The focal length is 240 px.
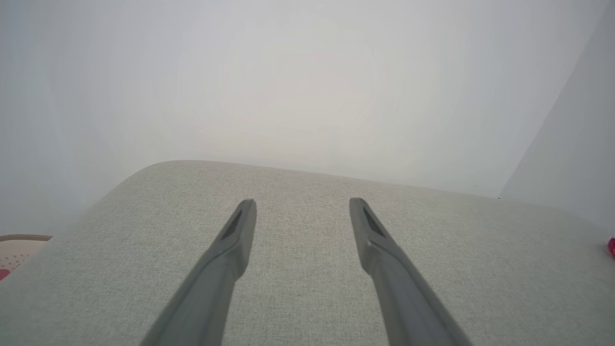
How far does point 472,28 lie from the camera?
54.1 centimetres

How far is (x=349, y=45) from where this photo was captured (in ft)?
1.822

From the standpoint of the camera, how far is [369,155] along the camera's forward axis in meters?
0.692

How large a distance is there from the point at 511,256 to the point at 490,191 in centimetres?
52.7

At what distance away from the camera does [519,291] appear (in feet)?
0.903

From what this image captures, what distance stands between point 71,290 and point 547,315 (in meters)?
0.517

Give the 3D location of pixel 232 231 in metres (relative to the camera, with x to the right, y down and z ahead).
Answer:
(-0.027, 0.025, 0.086)

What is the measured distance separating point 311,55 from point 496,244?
525 millimetres

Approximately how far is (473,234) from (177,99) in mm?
707

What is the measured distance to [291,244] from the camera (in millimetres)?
295

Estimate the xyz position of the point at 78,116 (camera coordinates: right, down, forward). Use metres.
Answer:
(-0.619, -0.131, 0.611)

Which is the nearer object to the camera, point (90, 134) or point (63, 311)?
point (63, 311)

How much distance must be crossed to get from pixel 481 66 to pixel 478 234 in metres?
0.457

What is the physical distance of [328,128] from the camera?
0.652 m

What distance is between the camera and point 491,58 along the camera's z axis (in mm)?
572

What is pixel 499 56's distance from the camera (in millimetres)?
569

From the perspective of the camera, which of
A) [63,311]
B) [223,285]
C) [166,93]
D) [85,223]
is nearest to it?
[223,285]

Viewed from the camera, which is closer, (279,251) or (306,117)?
(279,251)

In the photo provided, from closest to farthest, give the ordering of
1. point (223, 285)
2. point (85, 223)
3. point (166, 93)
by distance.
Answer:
point (223, 285)
point (85, 223)
point (166, 93)

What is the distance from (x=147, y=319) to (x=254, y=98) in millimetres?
515

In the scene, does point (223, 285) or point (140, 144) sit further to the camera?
point (140, 144)

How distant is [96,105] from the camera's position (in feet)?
1.980

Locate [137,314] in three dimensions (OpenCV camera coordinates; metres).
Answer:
(-0.151, 0.135, 0.203)
